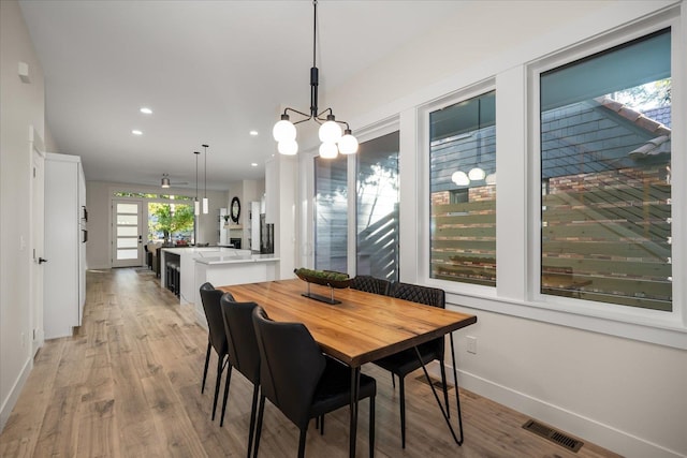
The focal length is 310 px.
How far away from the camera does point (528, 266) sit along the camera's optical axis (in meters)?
2.08

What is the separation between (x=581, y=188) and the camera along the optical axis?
1931mm

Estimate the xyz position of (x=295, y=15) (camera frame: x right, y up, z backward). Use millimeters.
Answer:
(-381, 1705, -2504)

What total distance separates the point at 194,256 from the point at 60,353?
1.98m

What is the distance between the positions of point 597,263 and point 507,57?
4.77 ft

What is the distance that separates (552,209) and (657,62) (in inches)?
35.5

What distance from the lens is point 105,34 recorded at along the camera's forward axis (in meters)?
2.68

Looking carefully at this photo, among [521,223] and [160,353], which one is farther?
[160,353]

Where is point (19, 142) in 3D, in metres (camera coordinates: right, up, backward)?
(-2.51, 0.67, -2.43)

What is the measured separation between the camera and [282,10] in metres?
2.43

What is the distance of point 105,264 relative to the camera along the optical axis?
10.2 m

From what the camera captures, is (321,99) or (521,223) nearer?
(521,223)

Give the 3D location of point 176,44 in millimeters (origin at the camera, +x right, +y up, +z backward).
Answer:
(-1510, 1671, -2838)

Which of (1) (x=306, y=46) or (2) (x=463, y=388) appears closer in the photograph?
(2) (x=463, y=388)

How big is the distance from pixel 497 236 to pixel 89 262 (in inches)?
471

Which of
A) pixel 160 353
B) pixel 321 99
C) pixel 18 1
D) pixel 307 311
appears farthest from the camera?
pixel 321 99

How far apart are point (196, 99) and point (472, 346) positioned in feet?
13.6

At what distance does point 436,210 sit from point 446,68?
1155mm

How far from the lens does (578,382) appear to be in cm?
183

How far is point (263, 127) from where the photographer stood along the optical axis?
5.05 meters

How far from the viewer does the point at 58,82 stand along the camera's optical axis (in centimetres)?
350

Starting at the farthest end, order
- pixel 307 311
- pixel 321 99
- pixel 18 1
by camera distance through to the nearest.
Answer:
pixel 321 99, pixel 18 1, pixel 307 311

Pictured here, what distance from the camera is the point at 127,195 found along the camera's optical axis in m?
10.6
